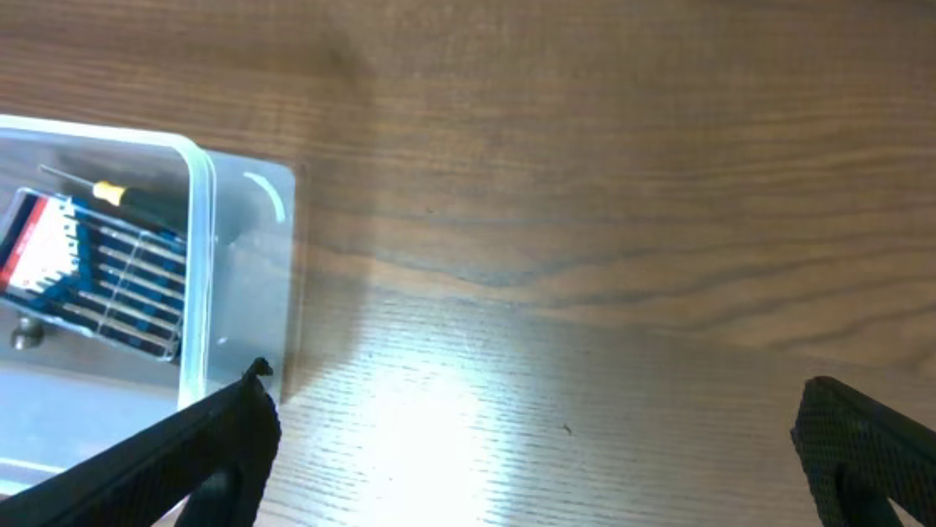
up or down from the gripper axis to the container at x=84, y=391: Down
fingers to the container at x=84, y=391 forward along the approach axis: 0.22 m
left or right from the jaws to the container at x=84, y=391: Left
